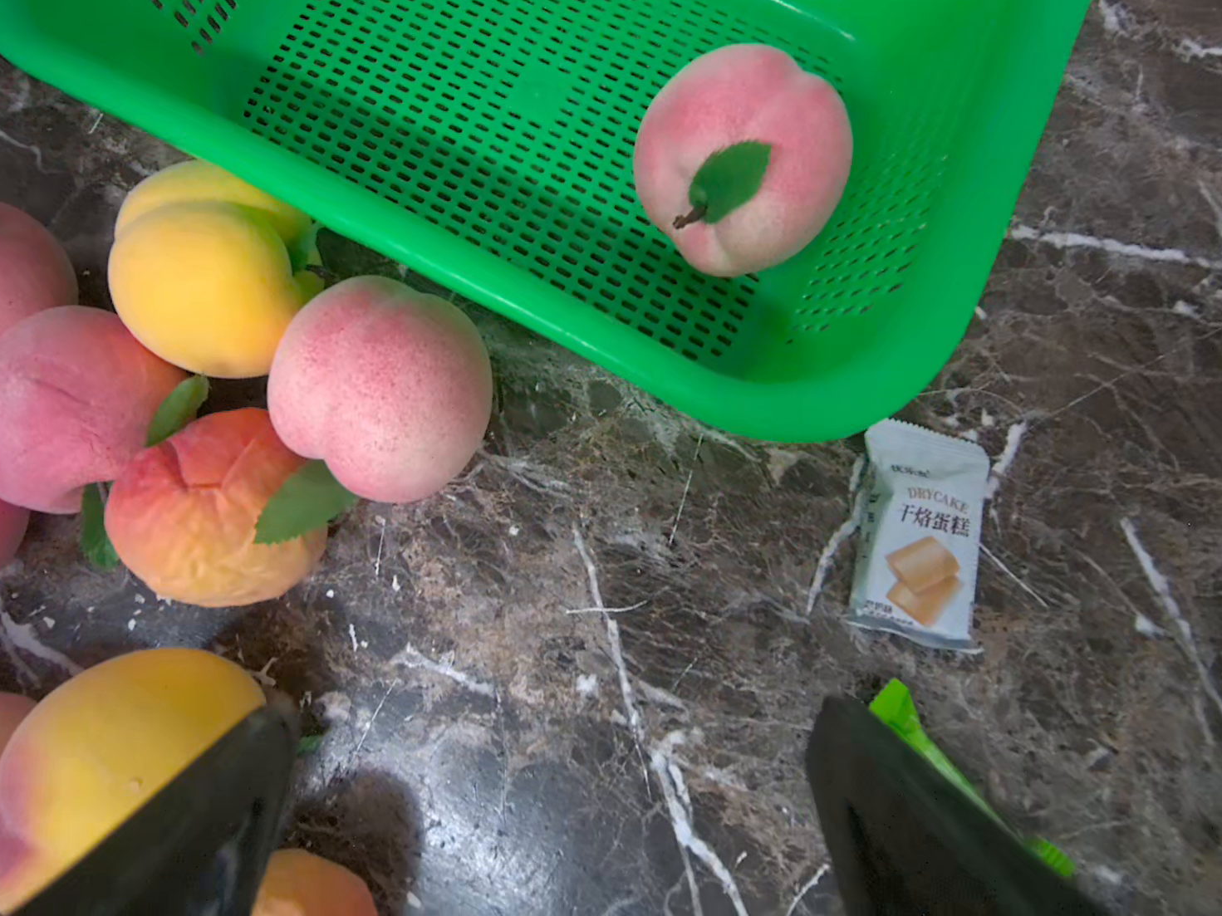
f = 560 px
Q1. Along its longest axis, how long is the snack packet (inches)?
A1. 3.3 inches.

